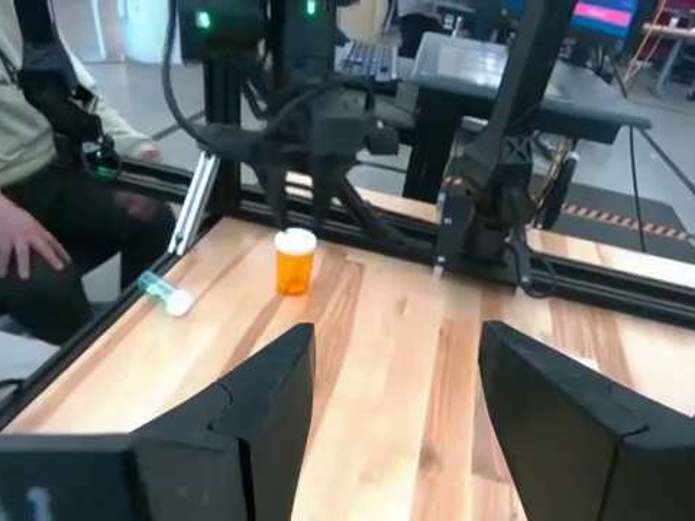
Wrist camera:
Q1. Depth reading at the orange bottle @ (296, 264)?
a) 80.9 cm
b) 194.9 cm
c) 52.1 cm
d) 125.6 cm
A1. c

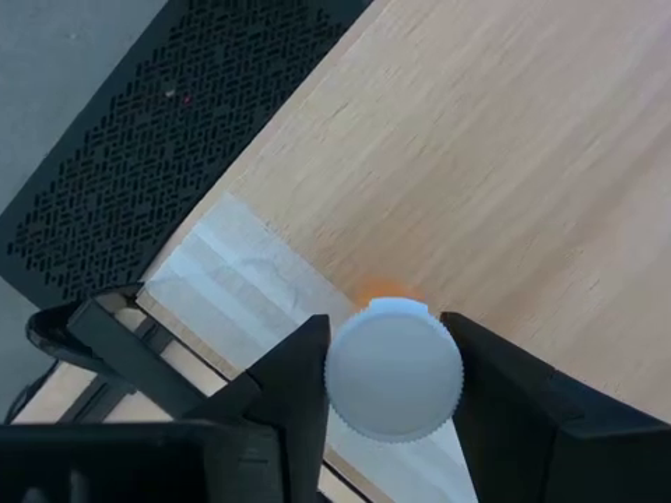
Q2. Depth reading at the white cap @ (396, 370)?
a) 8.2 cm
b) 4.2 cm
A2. a

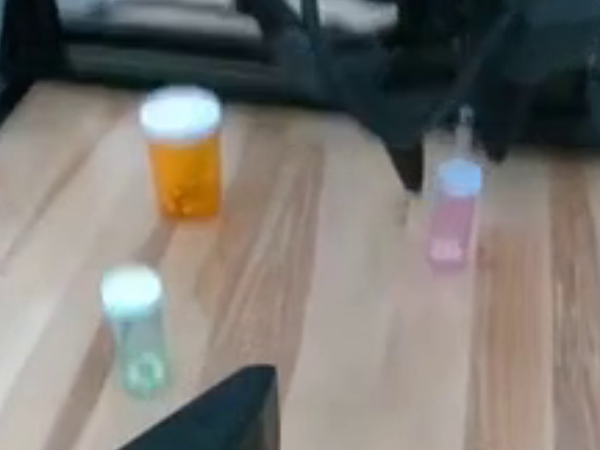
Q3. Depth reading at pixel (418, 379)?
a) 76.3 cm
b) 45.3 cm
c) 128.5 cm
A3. b

